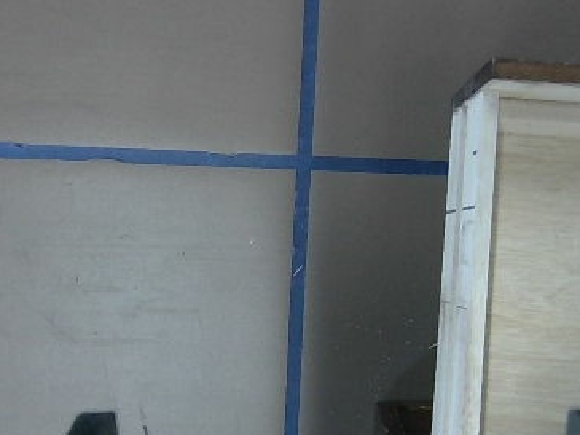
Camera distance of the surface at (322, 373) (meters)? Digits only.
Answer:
0.516
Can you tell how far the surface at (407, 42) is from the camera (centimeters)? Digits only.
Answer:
48.9
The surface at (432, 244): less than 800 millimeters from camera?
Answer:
Yes
